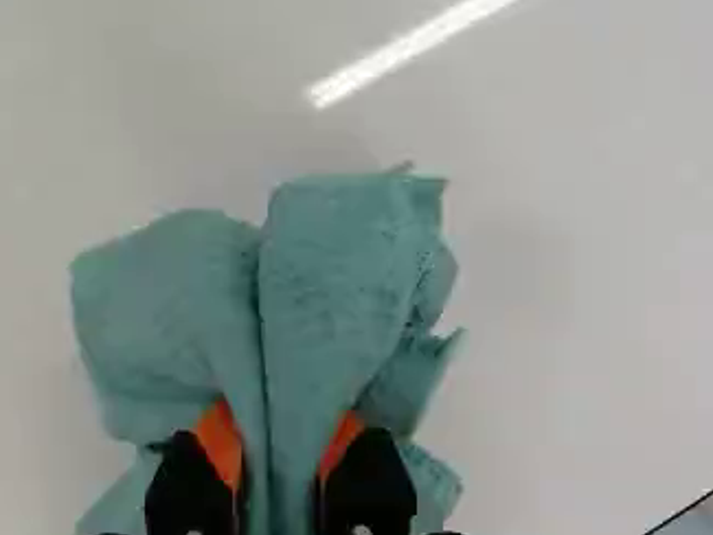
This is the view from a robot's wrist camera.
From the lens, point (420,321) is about 0.16 m away.
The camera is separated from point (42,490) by 0.24 m.
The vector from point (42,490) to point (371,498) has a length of 0.22 m.
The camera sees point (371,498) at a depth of 0.11 m.
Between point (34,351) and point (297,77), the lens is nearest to point (34,351).
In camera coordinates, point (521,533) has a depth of 0.28 m.
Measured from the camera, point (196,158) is 0.29 m away.
